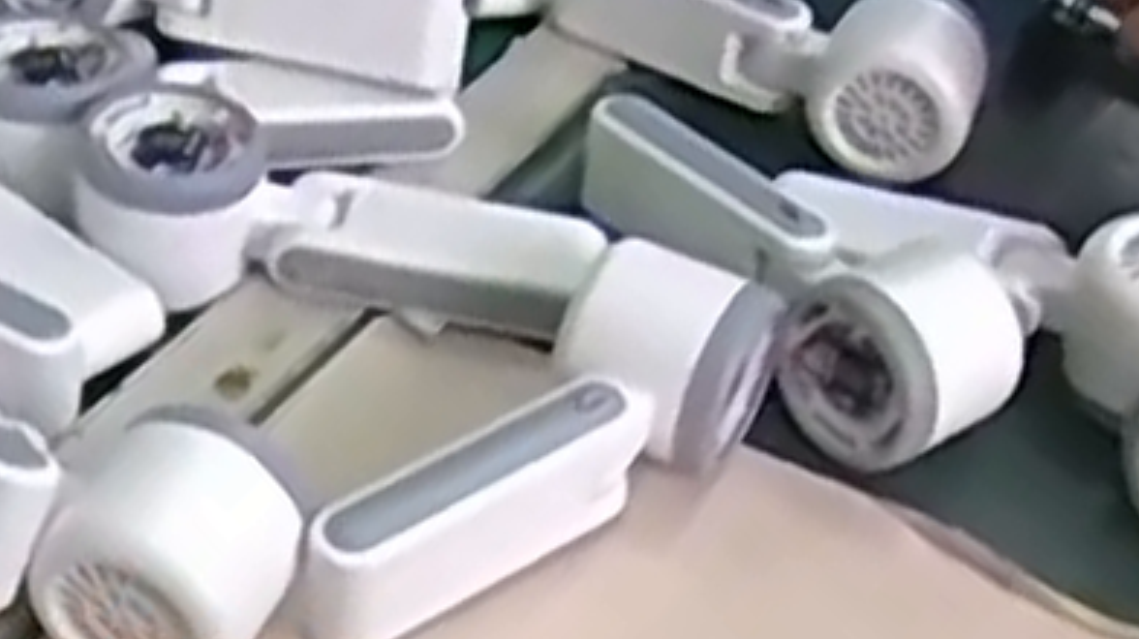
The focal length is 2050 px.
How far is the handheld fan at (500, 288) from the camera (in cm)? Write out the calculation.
Edge pixels: (284, 188), (760, 407)
Actual span ≈ 16.1 cm
Apparent span = √((760 − 284)² + (407 − 188)²) = 524 px
Distance from the camera = focal length × actual span ÷ apparent span = 2050 × 16.1 ÷ 524 = 63.0 cm
